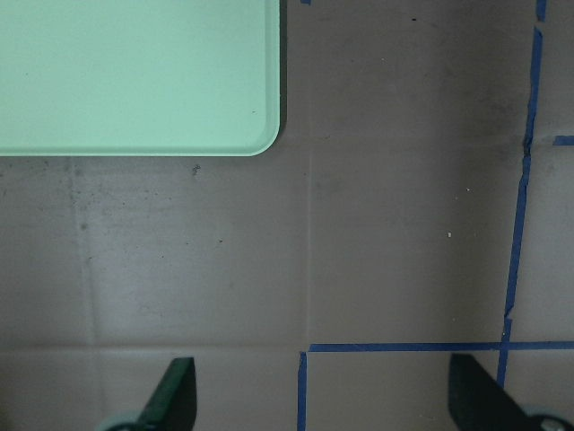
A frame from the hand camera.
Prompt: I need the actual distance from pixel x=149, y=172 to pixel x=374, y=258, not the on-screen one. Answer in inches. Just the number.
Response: 10.2

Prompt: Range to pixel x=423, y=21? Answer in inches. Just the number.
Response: 16.3

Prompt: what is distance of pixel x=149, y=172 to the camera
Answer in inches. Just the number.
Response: 17.3

